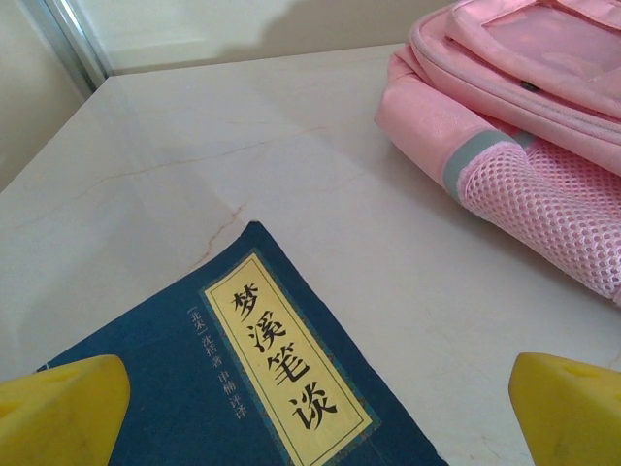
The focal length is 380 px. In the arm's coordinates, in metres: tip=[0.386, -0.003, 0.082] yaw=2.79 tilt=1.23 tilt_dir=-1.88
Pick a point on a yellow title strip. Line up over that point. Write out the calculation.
Yellow title strip: at (276, 344)
Spot straight below the gripper: (334, 436)
Gap right in the picture ≈ -0.023 m
Gap up in the picture ≈ 0.036 m
Picture right, in the arm's axes = (cos(yaw), sin(yaw)) = (cos(2.79), sin(2.79)) = (-0.939, 0.344)
Picture up, in the arm's axes = (-sin(yaw), cos(yaw)) = (-0.344, -0.939)
Move = gap right × picture right + gap up × picture up = -0.023 × (-0.939, 0.344) + 0.036 × (-0.344, -0.939) = (0.009, -0.042) m
New position = tip + move = (0.386, -0.003) + (0.009, -0.042) = (0.395, -0.045) m
Distance to move = √(0.009² + (-0.042)²) = 0.043 m
Lined up already (within 0.02 m)? 0.043 ≥ 0.02, so no
